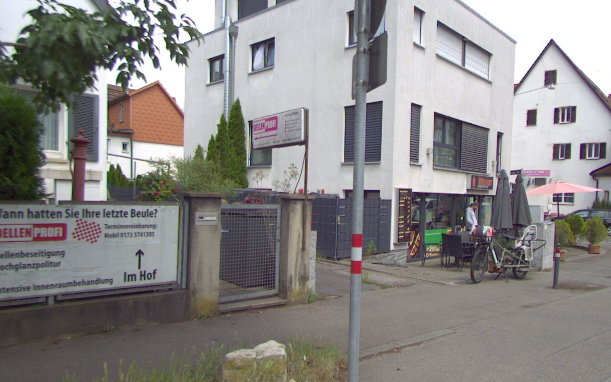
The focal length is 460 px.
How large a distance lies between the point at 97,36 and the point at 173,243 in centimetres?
398

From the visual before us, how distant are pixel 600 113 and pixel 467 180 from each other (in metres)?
21.1

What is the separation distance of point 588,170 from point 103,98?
32102mm

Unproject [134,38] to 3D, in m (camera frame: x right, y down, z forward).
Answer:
(-0.68, -0.58, 1.83)

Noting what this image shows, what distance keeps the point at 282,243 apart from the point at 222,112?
10.5 metres

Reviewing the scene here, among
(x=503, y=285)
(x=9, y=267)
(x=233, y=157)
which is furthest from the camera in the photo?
(x=233, y=157)

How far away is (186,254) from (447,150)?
40.5ft

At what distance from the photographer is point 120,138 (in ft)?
94.7

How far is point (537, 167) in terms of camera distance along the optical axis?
110 ft

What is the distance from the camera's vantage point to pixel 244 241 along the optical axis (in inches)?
279

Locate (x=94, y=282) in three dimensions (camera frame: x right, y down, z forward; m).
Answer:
(-2.26, 0.94, 4.84)

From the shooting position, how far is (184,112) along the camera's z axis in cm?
2022

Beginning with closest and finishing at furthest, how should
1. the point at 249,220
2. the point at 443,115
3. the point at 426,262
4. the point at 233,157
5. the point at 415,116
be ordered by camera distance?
1. the point at 249,220
2. the point at 426,262
3. the point at 415,116
4. the point at 443,115
5. the point at 233,157

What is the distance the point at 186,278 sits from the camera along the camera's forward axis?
5.49 metres

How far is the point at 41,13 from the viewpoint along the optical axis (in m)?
1.61

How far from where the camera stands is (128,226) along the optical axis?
16.7ft

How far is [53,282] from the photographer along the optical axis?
15.1ft

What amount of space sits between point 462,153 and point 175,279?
42.4 feet

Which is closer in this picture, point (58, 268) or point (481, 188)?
point (58, 268)

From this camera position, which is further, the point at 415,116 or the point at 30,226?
the point at 415,116

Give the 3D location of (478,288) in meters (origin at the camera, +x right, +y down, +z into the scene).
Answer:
(3.18, 1.72, 8.29)

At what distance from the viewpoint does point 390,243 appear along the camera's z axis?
12.5 meters

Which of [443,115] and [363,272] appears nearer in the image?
[363,272]
